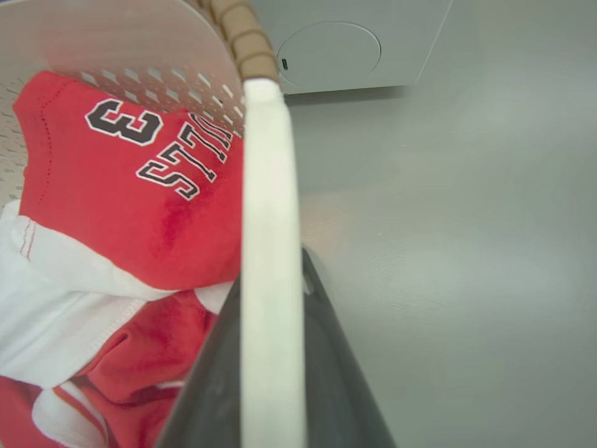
Out of the spot at pixel (65, 176) and the spot at pixel (543, 185), closest to the camera is the spot at pixel (65, 176).
Measured point to point, the spot at pixel (362, 134) and the spot at pixel (65, 176) are 187mm apart.
For the spot at pixel (35, 233) versus the spot at pixel (500, 373), the deeper object is the spot at pixel (500, 373).
The spot at pixel (34, 134) sits 143mm from the camera.
